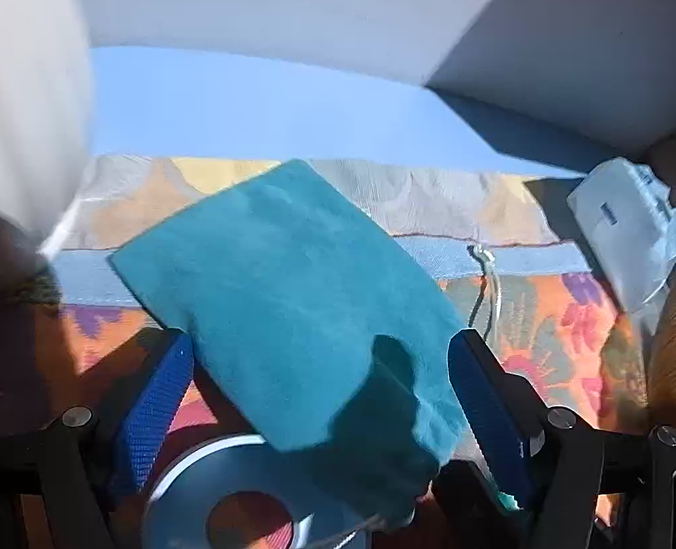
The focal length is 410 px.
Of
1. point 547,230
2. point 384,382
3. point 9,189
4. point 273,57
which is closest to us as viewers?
point 9,189

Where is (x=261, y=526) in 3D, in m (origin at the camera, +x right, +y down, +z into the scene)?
(-0.023, 0.083, 0.114)

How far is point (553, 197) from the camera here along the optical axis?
25.9 cm

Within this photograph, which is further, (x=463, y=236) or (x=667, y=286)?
(x=667, y=286)

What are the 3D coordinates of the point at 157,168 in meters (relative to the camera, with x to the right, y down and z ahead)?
(-0.073, -0.042, 0.151)

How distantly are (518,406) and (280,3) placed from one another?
20.7 cm

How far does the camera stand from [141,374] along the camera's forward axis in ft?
0.291

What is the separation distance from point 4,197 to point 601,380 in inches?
10.95

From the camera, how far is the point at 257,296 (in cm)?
12.5

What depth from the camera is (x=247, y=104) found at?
188mm

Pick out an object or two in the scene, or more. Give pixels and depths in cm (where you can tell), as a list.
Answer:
- blue ring-shaped disc (257, 521)
- tabletop (257, 101): 19.2 cm
- teal drawstring pouch (297, 288): 13.0 cm

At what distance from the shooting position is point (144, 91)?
16.6 cm

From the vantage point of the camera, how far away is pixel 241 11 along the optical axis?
0.176 m

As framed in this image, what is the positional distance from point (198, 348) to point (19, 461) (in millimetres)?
64

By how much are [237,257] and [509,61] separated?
24.2 cm

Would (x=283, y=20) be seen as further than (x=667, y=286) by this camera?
No

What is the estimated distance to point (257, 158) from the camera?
175 mm

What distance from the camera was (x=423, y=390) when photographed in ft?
0.419
